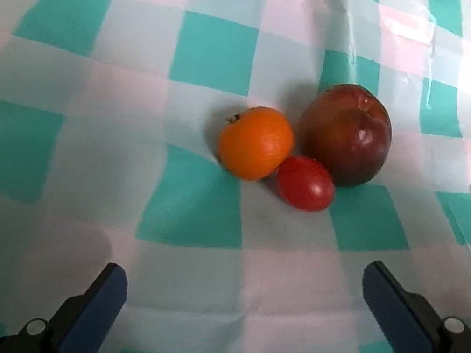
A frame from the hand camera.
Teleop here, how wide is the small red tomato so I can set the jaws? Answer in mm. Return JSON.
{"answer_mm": 37}
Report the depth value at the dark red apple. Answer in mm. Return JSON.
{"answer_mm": 161}
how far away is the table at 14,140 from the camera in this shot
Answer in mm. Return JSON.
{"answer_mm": 88}
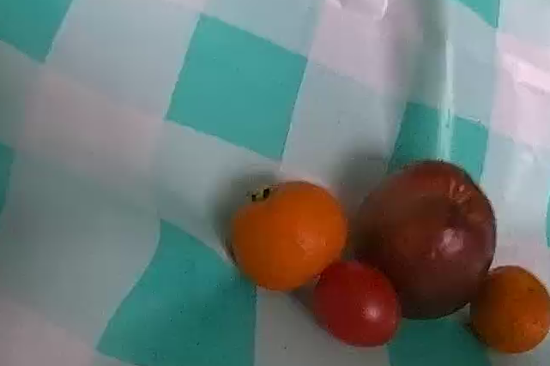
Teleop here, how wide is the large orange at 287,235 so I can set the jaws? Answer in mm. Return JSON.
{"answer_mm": 47}
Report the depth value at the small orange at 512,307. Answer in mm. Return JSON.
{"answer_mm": 201}
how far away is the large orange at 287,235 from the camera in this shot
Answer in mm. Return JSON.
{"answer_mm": 195}
